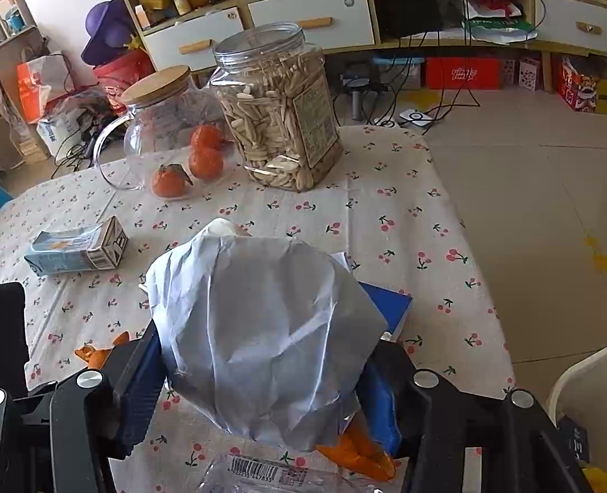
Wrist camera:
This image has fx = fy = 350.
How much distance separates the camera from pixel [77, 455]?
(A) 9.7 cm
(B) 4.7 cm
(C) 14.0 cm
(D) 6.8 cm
B
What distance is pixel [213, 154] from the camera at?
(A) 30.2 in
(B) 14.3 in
B
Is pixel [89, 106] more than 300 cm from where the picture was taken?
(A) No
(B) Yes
A
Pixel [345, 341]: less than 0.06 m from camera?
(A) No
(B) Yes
A
